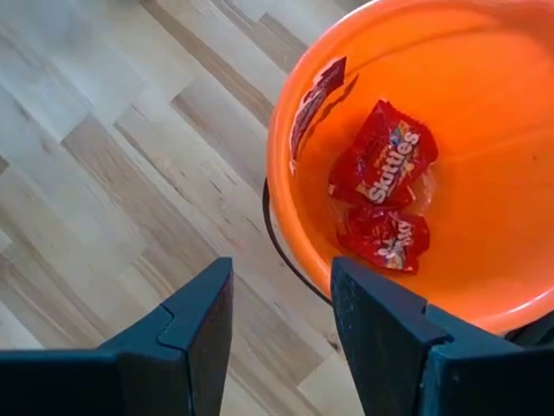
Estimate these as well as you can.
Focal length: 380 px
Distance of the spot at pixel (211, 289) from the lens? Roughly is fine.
8 cm.

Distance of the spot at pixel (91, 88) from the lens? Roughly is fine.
31 cm.

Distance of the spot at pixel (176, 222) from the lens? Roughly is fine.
31 cm.

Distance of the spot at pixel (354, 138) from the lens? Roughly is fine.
30 cm.

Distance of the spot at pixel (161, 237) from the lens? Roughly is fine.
31 cm.

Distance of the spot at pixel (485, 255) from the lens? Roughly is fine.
23 cm.

